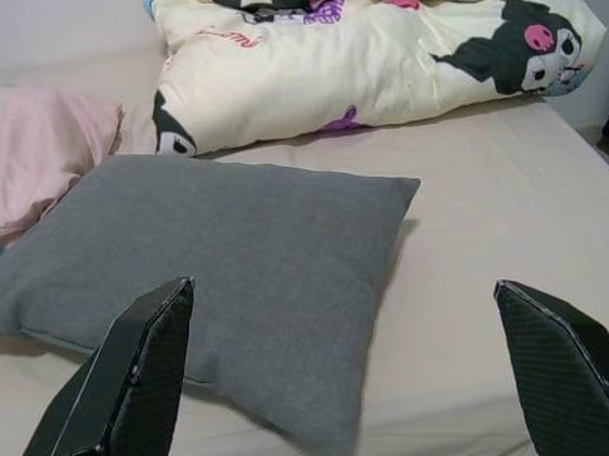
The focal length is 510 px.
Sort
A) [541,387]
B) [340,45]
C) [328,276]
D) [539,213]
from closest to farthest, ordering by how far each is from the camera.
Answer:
[541,387] < [328,276] < [539,213] < [340,45]

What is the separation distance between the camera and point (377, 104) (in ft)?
2.39

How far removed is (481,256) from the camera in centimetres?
57.1

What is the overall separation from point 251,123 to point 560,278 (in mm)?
438

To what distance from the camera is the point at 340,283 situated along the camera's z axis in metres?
0.44

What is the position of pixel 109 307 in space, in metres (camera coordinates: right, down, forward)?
(-0.171, 0.070, 0.444)

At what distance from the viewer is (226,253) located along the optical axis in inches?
17.69

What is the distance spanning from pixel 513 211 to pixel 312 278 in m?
0.32

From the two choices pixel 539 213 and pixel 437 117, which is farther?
pixel 437 117

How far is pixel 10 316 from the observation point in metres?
0.47

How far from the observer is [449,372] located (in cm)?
46.9

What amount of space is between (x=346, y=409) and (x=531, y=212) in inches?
14.67

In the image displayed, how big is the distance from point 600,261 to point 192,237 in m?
0.45

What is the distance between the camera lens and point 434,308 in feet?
1.71

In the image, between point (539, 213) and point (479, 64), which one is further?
point (479, 64)

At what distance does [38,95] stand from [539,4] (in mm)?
726

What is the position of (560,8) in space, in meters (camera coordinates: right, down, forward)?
(0.375, -0.322, 0.738)

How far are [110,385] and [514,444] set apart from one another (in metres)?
0.50

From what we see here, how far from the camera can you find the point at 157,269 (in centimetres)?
45.0

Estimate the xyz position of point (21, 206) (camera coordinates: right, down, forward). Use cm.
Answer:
(-30.1, -2.3, 53.7)

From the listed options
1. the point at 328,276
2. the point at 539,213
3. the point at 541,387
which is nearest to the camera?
the point at 541,387

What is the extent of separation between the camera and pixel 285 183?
0.50 meters
